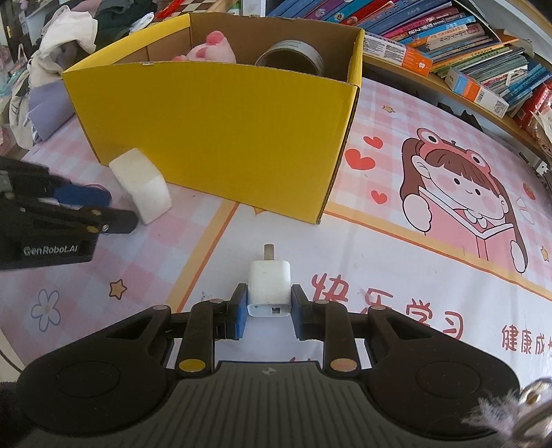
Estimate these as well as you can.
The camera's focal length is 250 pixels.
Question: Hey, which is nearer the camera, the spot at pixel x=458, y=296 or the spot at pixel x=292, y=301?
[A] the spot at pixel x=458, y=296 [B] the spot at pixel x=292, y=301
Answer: B

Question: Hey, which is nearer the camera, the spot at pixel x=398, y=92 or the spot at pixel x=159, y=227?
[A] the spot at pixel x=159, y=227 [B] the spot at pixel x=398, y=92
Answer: A

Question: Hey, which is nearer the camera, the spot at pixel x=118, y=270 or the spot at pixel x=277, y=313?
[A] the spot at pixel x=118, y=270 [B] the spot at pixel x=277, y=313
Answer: B

